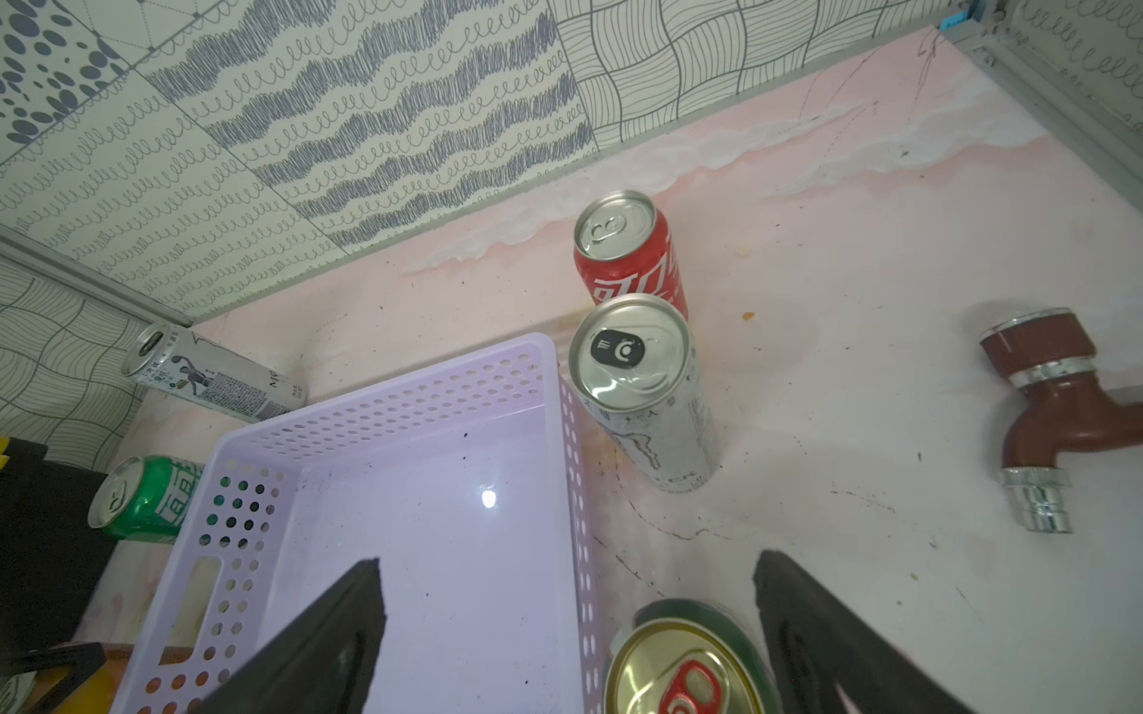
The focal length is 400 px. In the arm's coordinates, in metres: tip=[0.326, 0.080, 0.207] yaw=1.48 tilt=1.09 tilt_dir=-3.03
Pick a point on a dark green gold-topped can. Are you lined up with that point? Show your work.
Dark green gold-topped can: at (687, 667)
Spot straight below the gripper: (645, 602)
Gap right in the picture ≈ 0.014 m
Gap up in the picture ≈ -0.019 m
Picture right, in the arm's axes = (cos(yaw), sin(yaw)) = (cos(1.48), sin(1.48)) = (0.091, 0.996)
Picture up, in the arm's axes = (-sin(yaw), cos(yaw)) = (-0.996, 0.091)
Move = gap right × picture right + gap up × picture up = 0.014 × (0.091, 0.996) + (-0.019) × (-0.996, 0.091) = (0.020, 0.012) m
Goal = tip + move = (0.326, 0.080) + (0.020, 0.012) = (0.346, 0.092) m
Length of the move = √(0.020² + 0.012²) = 0.023 m
Lined up (within 0.02 m)? 0.023 ≥ 0.02, so no
